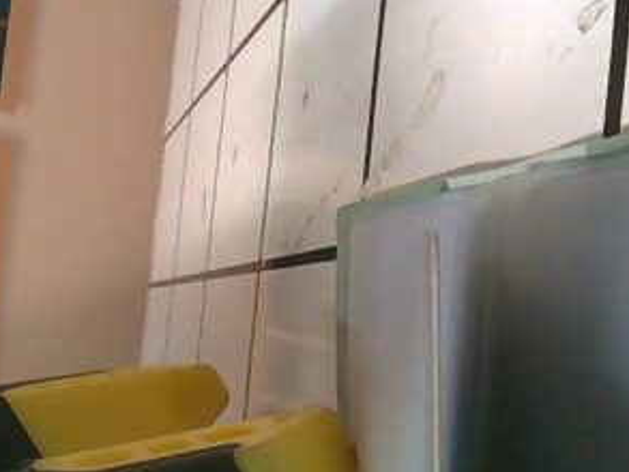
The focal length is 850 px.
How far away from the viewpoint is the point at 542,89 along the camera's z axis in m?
0.140

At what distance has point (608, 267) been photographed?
4.05 inches

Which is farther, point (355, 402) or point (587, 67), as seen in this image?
point (355, 402)

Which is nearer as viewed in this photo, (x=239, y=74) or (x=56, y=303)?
(x=239, y=74)

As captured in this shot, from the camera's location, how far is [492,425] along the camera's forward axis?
0.408ft

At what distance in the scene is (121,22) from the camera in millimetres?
671

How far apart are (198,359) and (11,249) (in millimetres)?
292

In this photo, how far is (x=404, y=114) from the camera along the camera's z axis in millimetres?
198

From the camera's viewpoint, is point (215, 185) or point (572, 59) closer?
point (572, 59)

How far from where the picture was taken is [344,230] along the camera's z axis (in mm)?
199

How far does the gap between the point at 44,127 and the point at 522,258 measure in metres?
0.581

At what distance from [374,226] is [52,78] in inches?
20.92

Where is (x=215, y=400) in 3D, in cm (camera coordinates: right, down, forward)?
(-3.1, 5.3, 27.4)

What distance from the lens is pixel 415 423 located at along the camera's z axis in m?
0.145

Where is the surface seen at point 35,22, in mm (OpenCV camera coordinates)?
(-198, -152, 660)

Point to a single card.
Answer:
(439, 410)

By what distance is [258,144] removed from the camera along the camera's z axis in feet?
1.094
